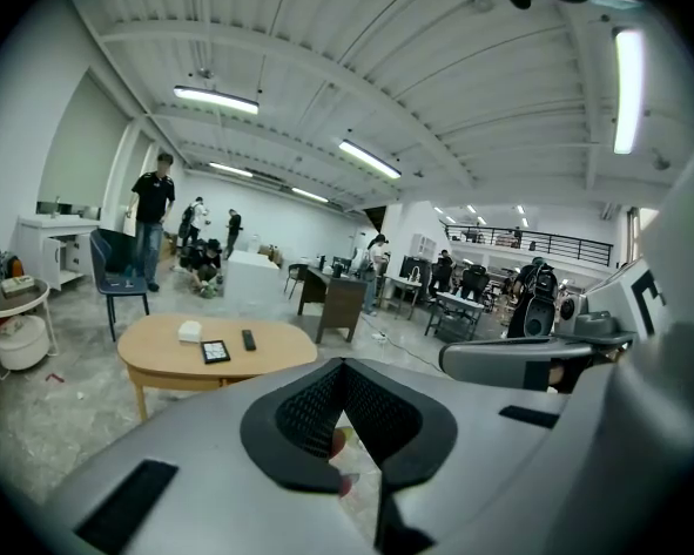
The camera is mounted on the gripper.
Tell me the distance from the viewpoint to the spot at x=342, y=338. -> ~2.11 m.
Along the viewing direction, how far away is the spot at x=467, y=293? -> ~2.84 m.
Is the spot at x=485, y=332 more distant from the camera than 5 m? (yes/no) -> No.
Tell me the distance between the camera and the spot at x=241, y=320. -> ~1.00 m.
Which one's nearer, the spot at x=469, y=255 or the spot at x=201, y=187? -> The spot at x=201, y=187.
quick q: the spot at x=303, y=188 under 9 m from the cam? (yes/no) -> Yes.
